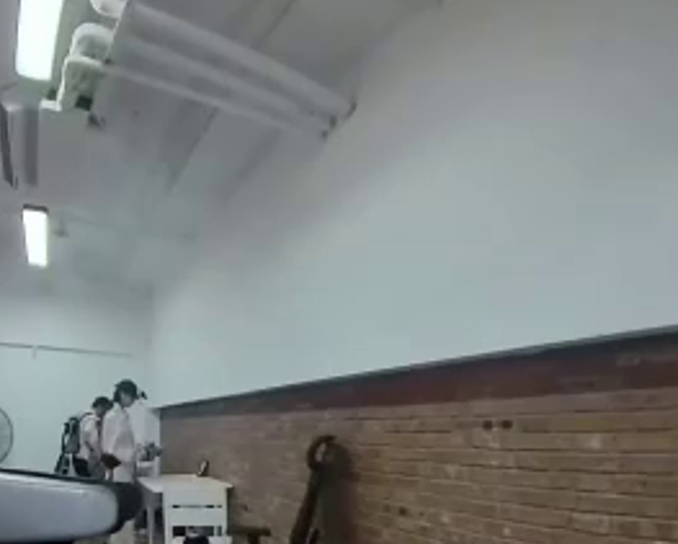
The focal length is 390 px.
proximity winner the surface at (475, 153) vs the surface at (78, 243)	the surface at (475, 153)
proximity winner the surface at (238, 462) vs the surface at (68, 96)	the surface at (68, 96)
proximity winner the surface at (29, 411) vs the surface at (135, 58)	the surface at (135, 58)
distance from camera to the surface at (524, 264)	3.8 ft
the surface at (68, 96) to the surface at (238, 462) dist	8.2 ft
